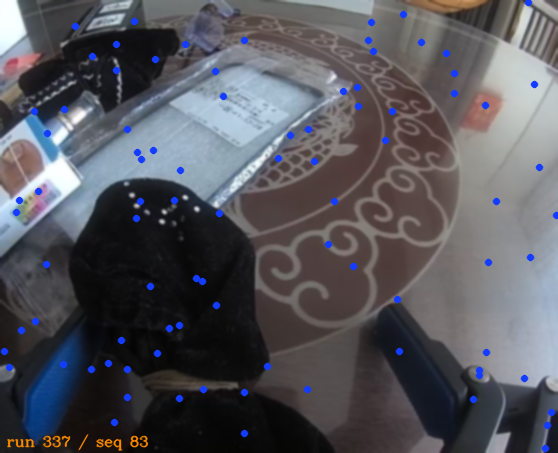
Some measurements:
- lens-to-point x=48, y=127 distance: 13.4 centimetres
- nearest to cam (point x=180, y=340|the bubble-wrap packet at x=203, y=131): point x=180, y=340
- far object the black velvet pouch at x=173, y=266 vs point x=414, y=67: point x=414, y=67
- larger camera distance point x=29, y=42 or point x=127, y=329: point x=29, y=42
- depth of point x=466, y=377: 6.6 centimetres
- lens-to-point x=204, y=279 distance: 8.7 centimetres
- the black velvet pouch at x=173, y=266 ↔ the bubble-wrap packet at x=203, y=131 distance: 9.1 centimetres
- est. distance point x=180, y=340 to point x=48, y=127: 14.2 centimetres
